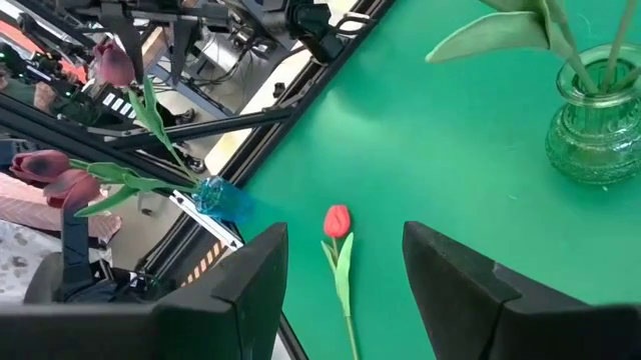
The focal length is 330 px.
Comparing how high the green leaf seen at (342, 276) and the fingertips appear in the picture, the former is lower.
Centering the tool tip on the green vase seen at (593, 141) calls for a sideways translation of 7.9 inches to the right.
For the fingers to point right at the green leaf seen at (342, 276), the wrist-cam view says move down.
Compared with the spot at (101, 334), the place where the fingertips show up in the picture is higher.
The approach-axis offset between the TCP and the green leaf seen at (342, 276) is 9.3 inches.
